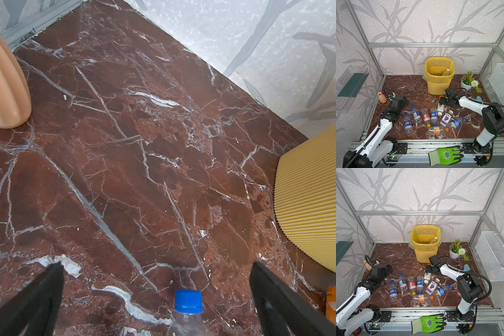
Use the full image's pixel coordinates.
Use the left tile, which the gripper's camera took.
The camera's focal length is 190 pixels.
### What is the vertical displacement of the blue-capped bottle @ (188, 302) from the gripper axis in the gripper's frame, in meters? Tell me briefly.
0.123 m down in the wrist view.

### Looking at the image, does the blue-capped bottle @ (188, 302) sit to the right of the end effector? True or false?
True.

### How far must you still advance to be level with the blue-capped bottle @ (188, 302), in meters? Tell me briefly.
0.058 m ahead.

